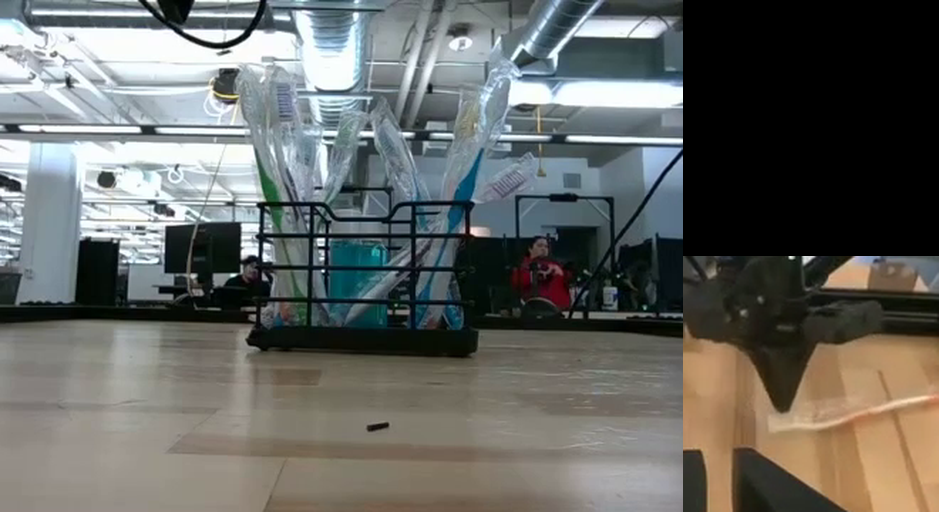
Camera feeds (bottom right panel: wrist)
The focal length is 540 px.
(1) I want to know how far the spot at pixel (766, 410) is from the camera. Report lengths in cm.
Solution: Depth: 52.2 centimeters.
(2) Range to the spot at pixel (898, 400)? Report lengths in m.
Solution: Somewhere near 0.559 meters.
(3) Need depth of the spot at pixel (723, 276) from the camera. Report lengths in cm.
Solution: It's roughly 40.3 centimeters from the lens.
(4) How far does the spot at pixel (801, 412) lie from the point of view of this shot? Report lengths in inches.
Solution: The depth is 20.7 inches.
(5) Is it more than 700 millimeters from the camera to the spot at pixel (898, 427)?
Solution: no
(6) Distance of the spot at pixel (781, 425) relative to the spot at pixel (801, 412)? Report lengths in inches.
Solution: That's roughly 1.1 inches.
